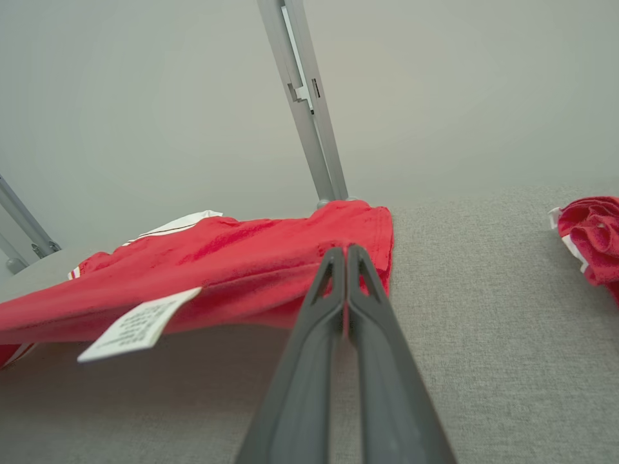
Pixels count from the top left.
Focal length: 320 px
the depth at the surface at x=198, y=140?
76.9 centimeters
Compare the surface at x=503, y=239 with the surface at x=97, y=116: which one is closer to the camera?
the surface at x=503, y=239
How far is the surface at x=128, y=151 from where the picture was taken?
84.1 centimeters
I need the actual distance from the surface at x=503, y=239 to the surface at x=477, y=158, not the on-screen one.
39.7 centimeters
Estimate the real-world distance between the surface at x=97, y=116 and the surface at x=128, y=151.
10.4 centimeters
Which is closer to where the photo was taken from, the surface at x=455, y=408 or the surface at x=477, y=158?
the surface at x=455, y=408
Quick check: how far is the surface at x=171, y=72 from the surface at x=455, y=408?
77.9 centimeters
